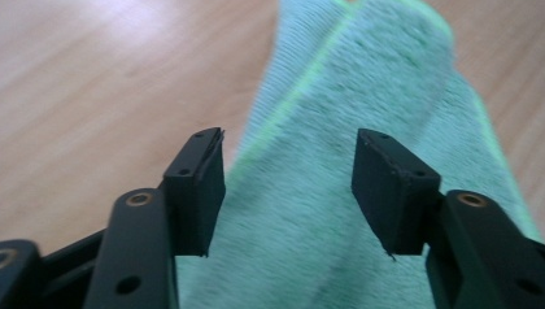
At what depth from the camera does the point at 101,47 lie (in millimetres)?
170

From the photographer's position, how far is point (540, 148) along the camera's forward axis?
0.139 metres

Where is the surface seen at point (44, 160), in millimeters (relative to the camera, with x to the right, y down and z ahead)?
(-116, 3, 142)

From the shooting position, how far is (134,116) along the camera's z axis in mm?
151

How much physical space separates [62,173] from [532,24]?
27.7 cm

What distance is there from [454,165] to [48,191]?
18.9cm

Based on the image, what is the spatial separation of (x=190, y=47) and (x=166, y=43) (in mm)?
15

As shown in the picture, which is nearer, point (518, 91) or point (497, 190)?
point (497, 190)

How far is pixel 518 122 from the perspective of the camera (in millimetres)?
145

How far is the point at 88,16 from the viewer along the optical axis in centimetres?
18.0

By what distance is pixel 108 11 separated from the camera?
182 millimetres

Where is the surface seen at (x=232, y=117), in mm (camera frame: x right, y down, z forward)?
(-21, -20, 149)

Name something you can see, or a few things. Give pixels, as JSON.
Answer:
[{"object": "folded green cloth", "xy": [310, 162]}]

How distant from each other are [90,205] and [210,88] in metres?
0.084

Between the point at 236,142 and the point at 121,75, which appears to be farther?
the point at 121,75

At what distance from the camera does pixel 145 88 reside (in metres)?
0.157

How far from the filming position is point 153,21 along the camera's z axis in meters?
0.177

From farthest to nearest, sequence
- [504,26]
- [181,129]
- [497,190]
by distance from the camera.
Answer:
[504,26], [181,129], [497,190]
